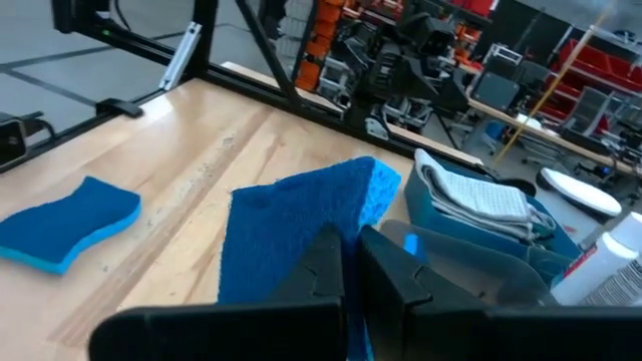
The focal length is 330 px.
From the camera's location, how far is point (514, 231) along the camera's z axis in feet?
1.525

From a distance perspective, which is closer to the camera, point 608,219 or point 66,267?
point 66,267

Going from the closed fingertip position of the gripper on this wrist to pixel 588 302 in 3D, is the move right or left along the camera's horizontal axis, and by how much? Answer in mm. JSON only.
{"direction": "right", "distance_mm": 269}

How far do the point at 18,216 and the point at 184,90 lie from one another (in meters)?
0.411

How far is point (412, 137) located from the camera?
0.832 m

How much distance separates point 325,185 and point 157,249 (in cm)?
27.2

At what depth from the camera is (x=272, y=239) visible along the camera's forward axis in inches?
5.27

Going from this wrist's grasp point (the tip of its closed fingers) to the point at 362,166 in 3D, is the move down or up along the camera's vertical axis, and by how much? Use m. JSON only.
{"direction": "up", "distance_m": 0.024}

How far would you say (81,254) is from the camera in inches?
11.35

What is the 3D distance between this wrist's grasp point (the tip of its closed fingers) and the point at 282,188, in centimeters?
4.2

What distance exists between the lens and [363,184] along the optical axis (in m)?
0.101

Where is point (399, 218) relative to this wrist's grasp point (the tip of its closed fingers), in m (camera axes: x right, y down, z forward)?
(0.112, 0.038, 0.408)

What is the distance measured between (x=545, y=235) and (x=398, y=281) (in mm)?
544

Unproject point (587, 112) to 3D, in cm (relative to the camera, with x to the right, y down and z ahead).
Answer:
(291.5, -77.3, 353.5)

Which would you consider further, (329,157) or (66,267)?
(329,157)

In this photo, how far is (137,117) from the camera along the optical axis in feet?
1.631

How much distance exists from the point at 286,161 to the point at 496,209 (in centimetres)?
33.3

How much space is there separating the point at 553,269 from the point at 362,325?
45.3 cm

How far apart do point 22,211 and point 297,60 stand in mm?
2615

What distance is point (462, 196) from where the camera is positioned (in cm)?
49.3

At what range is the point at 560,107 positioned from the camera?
12.901 ft

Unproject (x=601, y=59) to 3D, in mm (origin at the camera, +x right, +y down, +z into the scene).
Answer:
(3377, -1496, 3893)

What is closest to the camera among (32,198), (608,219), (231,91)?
(32,198)

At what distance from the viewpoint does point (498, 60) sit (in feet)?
7.235

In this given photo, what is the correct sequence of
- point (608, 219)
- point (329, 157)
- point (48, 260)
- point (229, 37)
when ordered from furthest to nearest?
point (229, 37) → point (608, 219) → point (329, 157) → point (48, 260)

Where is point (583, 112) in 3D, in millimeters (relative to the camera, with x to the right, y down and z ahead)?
(2882, -777, 3549)
